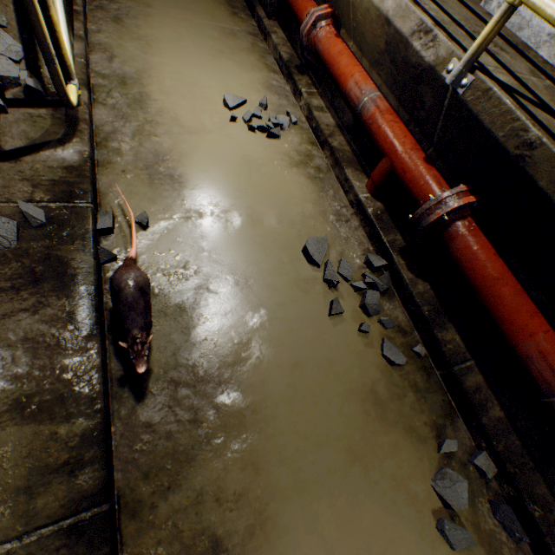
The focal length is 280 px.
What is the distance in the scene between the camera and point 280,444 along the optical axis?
1.22m

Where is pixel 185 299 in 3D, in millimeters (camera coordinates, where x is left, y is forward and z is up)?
(468, 1405, -112)

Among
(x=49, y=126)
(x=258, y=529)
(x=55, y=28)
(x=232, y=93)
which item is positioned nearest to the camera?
(x=258, y=529)

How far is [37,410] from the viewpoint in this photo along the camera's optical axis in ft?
3.08

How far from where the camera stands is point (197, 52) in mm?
2539

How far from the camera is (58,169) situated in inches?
55.3

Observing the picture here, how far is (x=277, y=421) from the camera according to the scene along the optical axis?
126 centimetres

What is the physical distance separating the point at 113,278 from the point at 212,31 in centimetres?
299

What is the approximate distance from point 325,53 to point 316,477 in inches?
113

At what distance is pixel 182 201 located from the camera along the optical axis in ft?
5.55

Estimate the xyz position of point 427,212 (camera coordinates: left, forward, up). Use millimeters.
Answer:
(-827, 1534, 357)

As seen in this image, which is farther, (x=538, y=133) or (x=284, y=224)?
(x=284, y=224)

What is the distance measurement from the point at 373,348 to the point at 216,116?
2.04m

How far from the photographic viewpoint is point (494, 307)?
136 cm

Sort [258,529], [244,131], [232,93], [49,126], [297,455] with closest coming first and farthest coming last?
[258,529] < [297,455] < [49,126] < [244,131] < [232,93]

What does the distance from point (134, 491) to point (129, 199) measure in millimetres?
1395

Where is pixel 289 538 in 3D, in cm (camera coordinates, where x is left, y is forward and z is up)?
(-5, 107, -101)

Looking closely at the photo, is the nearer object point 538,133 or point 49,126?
point 538,133

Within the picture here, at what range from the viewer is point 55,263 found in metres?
1.18

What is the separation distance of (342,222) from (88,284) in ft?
5.15

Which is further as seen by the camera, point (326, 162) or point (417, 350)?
point (326, 162)

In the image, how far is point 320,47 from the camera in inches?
90.0

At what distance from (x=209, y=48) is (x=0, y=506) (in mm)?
3388
